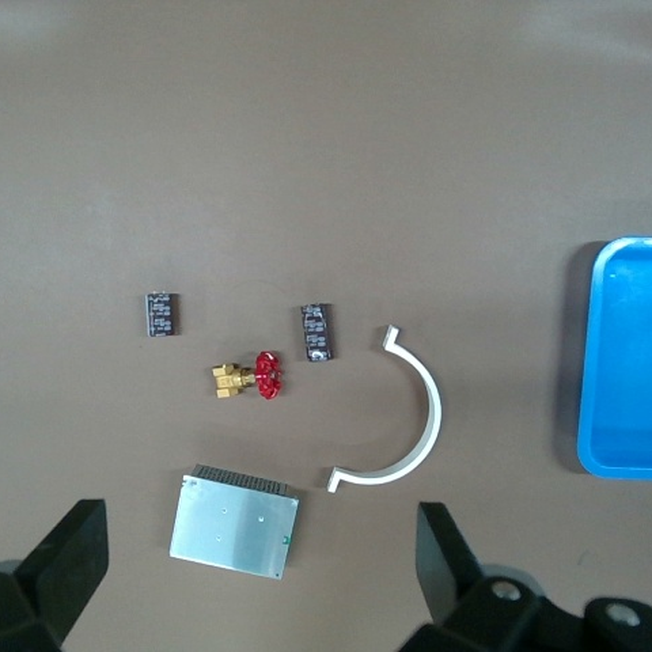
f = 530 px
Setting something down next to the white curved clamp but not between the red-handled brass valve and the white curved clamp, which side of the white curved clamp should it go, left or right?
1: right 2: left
1
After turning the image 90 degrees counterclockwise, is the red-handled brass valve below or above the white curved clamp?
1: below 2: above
1
